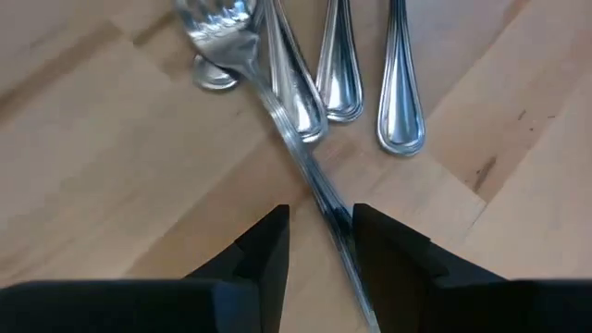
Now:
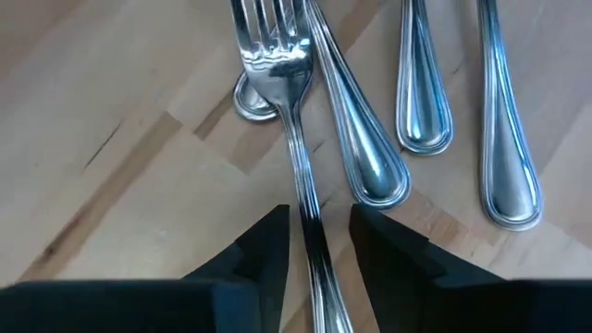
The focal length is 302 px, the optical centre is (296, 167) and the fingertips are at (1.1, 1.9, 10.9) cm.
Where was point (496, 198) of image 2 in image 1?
[388, 130]
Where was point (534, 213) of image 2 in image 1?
[417, 144]
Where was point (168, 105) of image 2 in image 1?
[112, 17]
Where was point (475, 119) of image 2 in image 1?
[379, 66]
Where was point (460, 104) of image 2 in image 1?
[368, 54]
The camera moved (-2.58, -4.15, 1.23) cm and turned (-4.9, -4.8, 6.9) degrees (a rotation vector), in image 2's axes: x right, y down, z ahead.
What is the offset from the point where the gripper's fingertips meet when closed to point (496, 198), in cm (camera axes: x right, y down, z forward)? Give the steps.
Match in image 1: (388, 130)
Lens distortion: small
Corrected for the turn = (388, 130) rotated by (4.9, 4.8, -6.9) degrees = (411, 89)
Shift in y = 89 − 198 = -109 px
Pixels from centre = 89 − 167 = -78 px
Depth = (focal length × move down − pixels from centre × move ahead) ÷ shift = (302 × (-4.15) − (-78) × 1.23) ÷ (-109) = (-1253.3 − (-95.94)) ÷ (-109) = -1157.36 ÷ (-109) = 10.6 cm
Right of the camera = (x − centre x) × depth ÷ focal length = (496 − 296) × 10.6 ÷ 302 = 7.0 cm
Down from the camera = (y − centre y) × depth ÷ focal length = (198 − 167) × 10.6 ÷ 302 = 1.1 cm
Offset = (right, down, depth) − fingertips = (7.0, 1.1, 10.6) − (1.1, 1.9, 10.9) = (5.9, -0.8, -0.3) cm
If I closed now, would that point be between the fingertips? no
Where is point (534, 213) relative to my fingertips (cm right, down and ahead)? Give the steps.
Match in image 1: (417, 144)
Lens distortion: small
Corrected for the turn = (417, 144) rotated by (4.9, 4.8, -6.9) degrees = (444, 100)
Shift in y = 100 − 213 = -113 px
Pixels from centre = 100 − 167 = -67 px
Depth = (focal length × move down − pixels from centre × move ahead) ÷ shift = (302 × (-4.15) − (-67) × 1.23) ÷ (-113) = (-1253.3 − (-82.41)) ÷ (-113) = -1170.89 ÷ (-113) = 10.4 cm
Right of the camera = (x − centre x) × depth ÷ focal length = (534 − 296) × 10.4 ÷ 302 = 8.2 cm
Down from the camera = (y − centre y) × depth ÷ focal length = (213 − 167) × 10.4 ÷ 302 = 1.6 cm
Offset = (right, down, depth) − fingertips = (8.2, 1.6, 10.4) − (1.1, 1.9, 10.9) = (7.1, -0.3, -0.5) cm
If I closed now, would that point be between the fingertips? no
